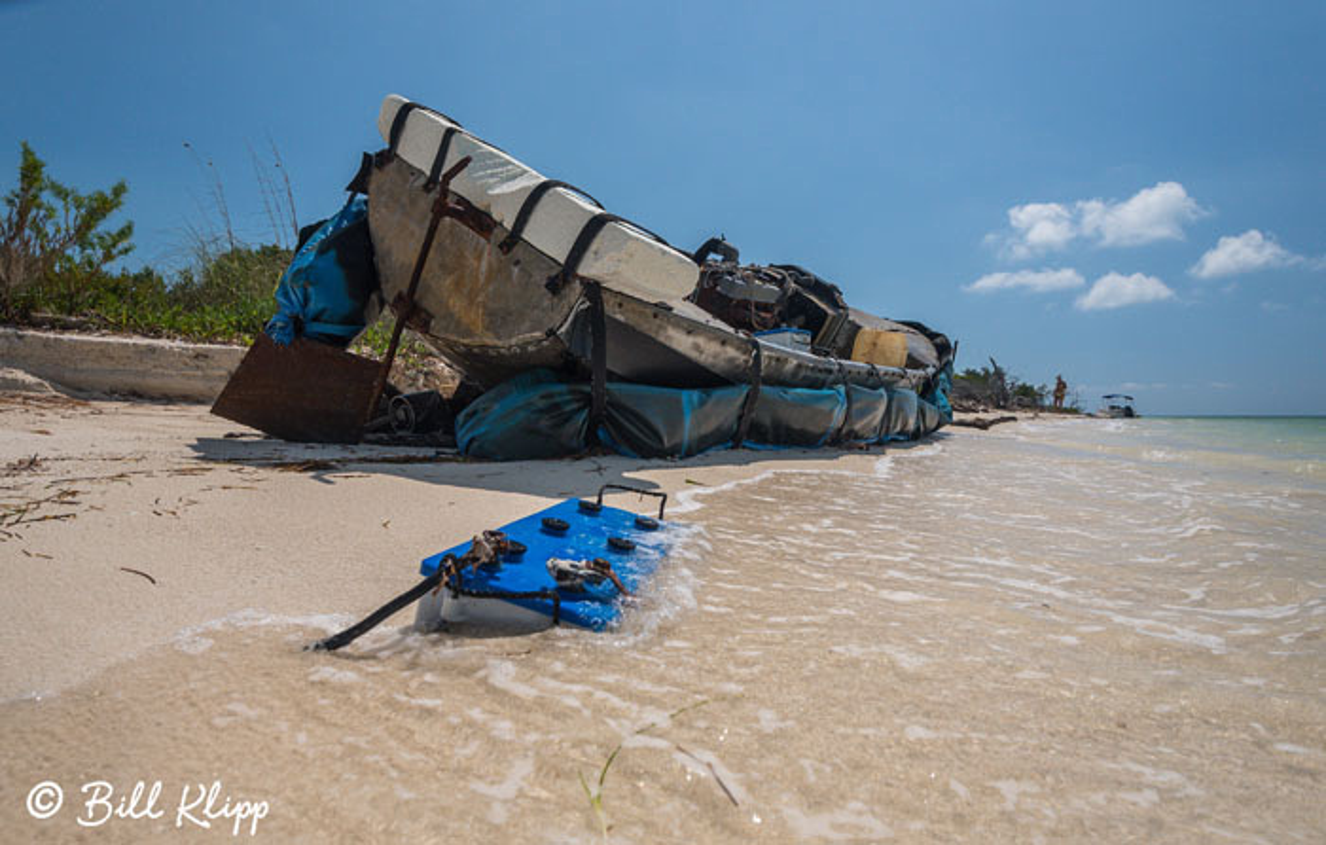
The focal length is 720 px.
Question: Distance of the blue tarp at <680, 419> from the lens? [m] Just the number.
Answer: 4.17

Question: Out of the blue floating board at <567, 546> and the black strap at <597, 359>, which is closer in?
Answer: blue floating board

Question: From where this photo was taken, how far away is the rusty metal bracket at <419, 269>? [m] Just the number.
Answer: 3.98

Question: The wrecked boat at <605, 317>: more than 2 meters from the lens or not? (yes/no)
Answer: Yes.

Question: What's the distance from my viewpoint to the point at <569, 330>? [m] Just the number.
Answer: 3.74

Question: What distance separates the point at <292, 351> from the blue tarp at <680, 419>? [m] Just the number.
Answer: 2.13

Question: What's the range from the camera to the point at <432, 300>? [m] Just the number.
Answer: 4.08

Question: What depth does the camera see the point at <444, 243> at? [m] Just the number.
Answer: 3.99

